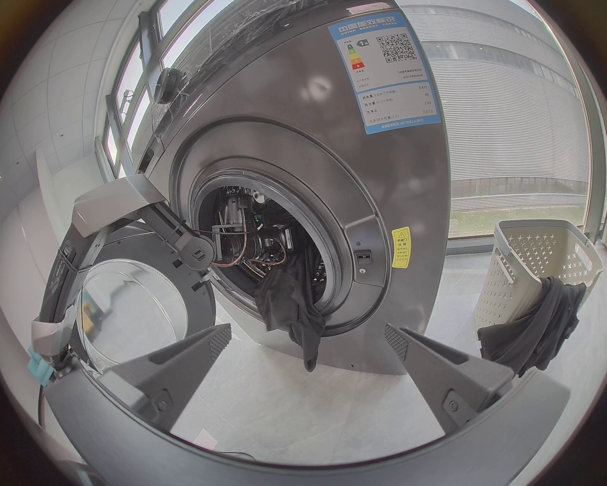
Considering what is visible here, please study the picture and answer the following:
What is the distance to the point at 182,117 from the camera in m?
0.167

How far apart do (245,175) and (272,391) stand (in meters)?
0.659

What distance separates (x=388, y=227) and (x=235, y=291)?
396 millimetres

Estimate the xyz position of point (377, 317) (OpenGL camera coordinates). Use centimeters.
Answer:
(12.4, -12.6, -24.8)

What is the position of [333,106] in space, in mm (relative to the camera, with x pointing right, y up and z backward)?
(26, 120, -118)

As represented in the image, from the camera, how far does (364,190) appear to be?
15.3 cm

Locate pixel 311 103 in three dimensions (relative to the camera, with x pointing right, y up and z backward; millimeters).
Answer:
(7, 127, -122)

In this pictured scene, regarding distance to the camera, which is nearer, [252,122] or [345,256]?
[252,122]

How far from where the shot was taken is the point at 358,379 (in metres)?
0.410

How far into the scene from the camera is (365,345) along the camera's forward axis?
0.312 m

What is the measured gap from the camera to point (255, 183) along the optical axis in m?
0.199

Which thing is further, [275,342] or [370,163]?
[275,342]

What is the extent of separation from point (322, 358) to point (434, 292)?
1.365 feet

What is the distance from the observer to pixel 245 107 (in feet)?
0.464

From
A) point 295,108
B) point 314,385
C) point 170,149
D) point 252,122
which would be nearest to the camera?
point 295,108

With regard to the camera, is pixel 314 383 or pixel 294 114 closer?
pixel 294 114

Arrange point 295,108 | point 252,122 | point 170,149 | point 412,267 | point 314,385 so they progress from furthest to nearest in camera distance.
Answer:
point 314,385, point 170,149, point 412,267, point 252,122, point 295,108

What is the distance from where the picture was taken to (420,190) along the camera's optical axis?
0.130 meters

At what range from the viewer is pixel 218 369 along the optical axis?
1.840 ft

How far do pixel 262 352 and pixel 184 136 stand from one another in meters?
0.749

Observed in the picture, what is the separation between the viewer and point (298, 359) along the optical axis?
0.535 metres

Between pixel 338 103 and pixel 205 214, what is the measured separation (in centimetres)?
31.1

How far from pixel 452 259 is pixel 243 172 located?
0.975 m
